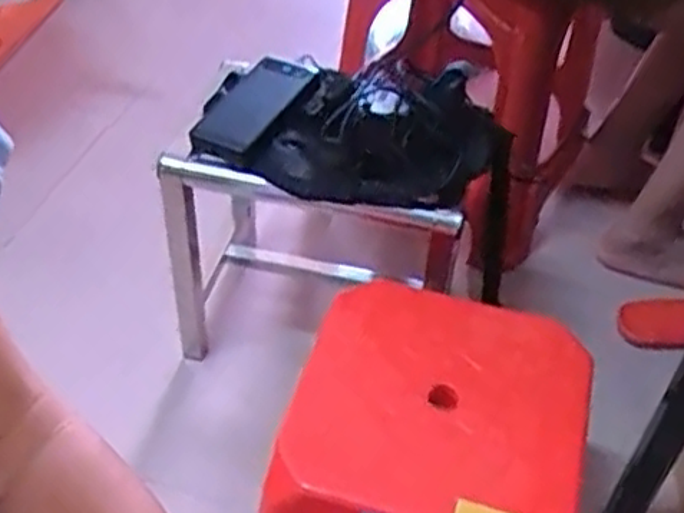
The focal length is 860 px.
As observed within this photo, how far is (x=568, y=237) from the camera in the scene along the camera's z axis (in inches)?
51.56

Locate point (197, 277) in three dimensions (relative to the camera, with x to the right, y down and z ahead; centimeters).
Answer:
(-17.2, 2.5, 102.5)

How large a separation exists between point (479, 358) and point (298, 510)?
21.0cm

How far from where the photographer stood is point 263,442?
1095mm

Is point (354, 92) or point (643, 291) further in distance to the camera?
point (643, 291)

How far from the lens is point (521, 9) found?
104.4 centimetres

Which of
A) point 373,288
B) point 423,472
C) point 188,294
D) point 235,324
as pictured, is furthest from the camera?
point 235,324

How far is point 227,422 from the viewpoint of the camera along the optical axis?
111.2cm

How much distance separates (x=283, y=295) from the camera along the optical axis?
117.2 centimetres

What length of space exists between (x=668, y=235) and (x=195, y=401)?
2.328 feet

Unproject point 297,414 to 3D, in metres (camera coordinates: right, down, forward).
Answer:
(-0.037, 0.133, 0.727)

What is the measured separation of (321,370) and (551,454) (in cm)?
20.9

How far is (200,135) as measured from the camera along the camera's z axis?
89.9cm

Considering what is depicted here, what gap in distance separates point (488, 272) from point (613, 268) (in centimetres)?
21.2

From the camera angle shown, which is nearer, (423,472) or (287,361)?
(423,472)

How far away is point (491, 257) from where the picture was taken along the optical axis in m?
1.17

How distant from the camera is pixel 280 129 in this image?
901 mm

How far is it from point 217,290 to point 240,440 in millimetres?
201

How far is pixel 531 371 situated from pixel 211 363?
0.49 metres

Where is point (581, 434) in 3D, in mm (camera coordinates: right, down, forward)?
(208, 155, 751)

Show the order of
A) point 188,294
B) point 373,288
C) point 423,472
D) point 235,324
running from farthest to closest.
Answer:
point 235,324
point 188,294
point 373,288
point 423,472

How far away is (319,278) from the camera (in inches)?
46.23
